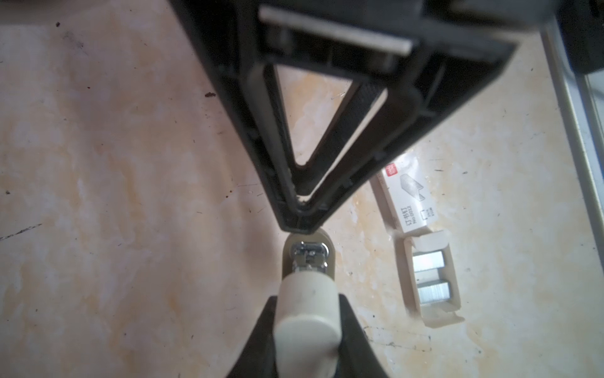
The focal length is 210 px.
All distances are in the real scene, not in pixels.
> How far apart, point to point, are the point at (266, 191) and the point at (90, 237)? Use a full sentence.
The actual distance between the point at (266, 191) and the point at (90, 237) is close to 21.1 centimetres.
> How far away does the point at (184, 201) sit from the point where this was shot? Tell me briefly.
The point at (184, 201) sits 18.5 centimetres from the camera.
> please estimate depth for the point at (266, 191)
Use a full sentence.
The point at (266, 191) appears at a camera distance of 7.6 centimetres.
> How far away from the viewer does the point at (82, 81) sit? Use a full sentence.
The distance from the camera to the point at (82, 81) is 18.9 centimetres.
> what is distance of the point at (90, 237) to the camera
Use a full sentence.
Along the camera's viewing axis, the point at (90, 237) is 18.6 centimetres out.
